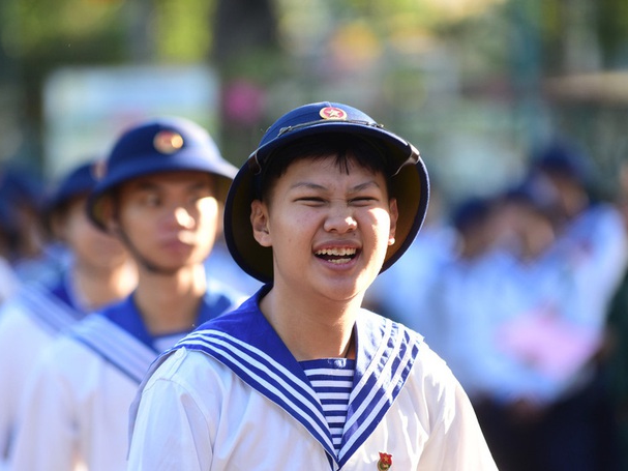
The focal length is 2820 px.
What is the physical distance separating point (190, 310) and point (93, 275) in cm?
298

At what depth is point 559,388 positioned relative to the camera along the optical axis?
816 inches

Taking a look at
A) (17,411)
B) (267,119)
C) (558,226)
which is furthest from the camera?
(267,119)

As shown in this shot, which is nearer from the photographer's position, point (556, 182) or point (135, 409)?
point (135, 409)

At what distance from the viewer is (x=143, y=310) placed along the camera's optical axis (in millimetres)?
10694

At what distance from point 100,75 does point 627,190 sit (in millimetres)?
23642

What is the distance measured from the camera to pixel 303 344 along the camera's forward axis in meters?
7.52

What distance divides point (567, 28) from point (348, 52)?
28.5 feet

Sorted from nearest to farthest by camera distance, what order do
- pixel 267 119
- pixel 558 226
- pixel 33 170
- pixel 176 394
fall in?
pixel 176 394 → pixel 558 226 → pixel 267 119 → pixel 33 170

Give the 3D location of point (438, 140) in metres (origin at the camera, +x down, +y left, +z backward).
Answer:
(-1.51, -1.97, -44.75)

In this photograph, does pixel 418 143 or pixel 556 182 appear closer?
pixel 556 182

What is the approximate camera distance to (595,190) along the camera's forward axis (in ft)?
85.4

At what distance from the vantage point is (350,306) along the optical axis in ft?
24.7

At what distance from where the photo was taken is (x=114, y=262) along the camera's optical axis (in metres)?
13.5

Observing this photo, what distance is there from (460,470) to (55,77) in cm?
3545

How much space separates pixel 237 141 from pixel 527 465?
18.1 metres

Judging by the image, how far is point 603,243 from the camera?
21629 millimetres

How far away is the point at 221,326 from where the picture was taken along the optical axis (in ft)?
24.3

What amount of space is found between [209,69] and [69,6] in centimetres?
2956

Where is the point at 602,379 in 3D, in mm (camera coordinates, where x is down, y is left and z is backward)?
(1036, -2080, -20363)

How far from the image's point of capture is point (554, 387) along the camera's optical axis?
68.2ft

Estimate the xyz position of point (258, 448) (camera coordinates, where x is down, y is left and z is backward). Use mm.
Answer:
(526, 138, -6969)

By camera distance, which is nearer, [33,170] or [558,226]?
[558,226]
